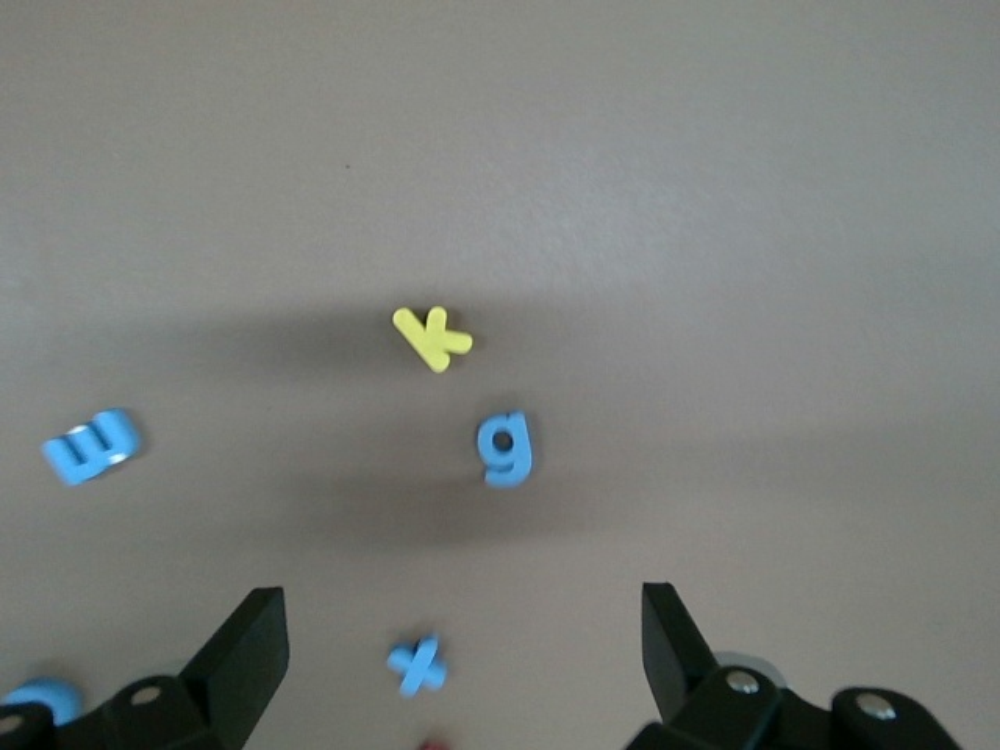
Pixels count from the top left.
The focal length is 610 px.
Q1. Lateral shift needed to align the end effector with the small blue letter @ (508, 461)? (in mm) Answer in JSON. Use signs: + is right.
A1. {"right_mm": 14}

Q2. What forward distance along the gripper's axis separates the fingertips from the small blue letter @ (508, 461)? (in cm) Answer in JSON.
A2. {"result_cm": 11.8}

